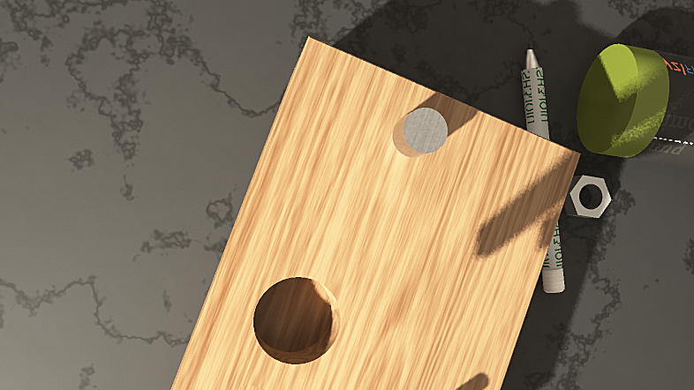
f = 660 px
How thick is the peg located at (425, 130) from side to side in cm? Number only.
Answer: 1.5
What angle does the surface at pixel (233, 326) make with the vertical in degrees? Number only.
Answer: 90
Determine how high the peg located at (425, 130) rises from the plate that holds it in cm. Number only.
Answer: 1.6
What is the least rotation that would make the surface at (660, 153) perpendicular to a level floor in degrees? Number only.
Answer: 22
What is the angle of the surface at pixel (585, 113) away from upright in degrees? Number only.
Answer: 0
